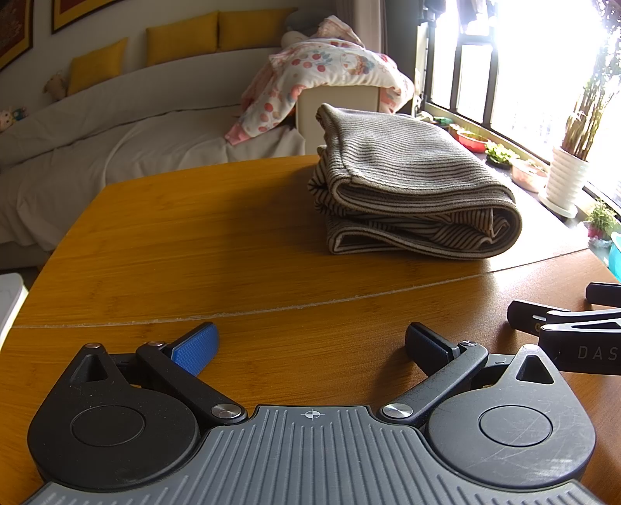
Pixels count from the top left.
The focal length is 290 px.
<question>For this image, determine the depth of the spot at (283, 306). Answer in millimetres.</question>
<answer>About 177 millimetres</answer>
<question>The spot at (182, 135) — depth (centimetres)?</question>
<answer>About 82 centimetres</answer>
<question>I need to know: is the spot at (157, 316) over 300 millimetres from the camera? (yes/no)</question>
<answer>No</answer>
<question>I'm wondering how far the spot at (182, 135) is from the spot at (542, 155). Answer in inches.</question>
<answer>About 104 inches</answer>
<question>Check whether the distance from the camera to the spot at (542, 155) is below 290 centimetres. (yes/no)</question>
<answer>Yes</answer>
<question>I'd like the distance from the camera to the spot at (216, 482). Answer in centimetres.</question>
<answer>About 4 centimetres</answer>
